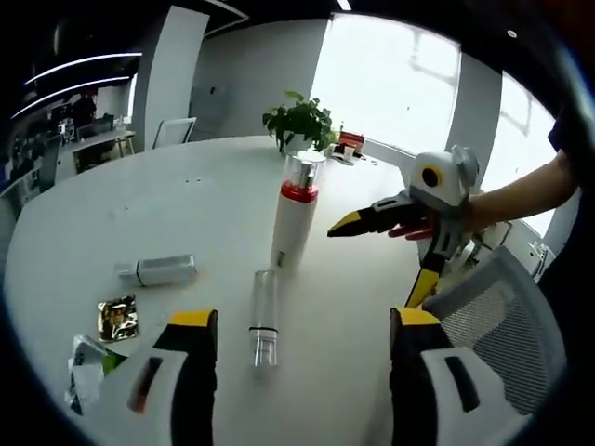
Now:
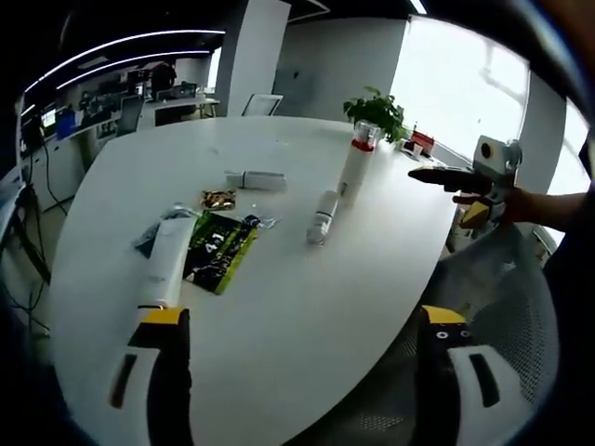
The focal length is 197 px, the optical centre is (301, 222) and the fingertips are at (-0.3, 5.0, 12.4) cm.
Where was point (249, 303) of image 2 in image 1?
out of view
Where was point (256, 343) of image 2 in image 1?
out of view
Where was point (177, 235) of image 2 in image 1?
out of view
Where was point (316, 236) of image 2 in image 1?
[264, 371]
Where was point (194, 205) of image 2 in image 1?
[95, 334]
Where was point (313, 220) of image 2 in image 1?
[252, 343]
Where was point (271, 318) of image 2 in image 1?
out of view
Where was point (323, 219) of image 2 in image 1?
[266, 340]
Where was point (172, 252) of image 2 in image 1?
out of view
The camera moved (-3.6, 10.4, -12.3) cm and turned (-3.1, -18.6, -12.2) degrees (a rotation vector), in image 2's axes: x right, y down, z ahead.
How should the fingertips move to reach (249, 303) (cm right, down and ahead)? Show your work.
In image 1: out of view, so can't triangulate
Depth by eye ~ 19.6 cm
Right of the camera ~ -5.6 cm
Down from the camera ~ 8.8 cm
From the fingertips = (right, down, depth) - fingertips = (-5.6, 8.8, 19.6) - (-0.3, 5.0, 12.4) = (-5.3, 3.8, 7.2) cm
Between the fingers? no
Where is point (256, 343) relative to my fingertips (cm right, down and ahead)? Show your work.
In image 1: out of view, so can't triangulate
Depth by eye ~ 16.2 cm
Right of the camera ~ -4.4 cm
Down from the camera ~ 11.7 cm
From the fingertips = (right, down, depth) - fingertips = (-4.4, 11.7, 16.2) - (-0.3, 5.0, 12.4) = (-4.1, 6.7, 3.8) cm
Between the fingers? no
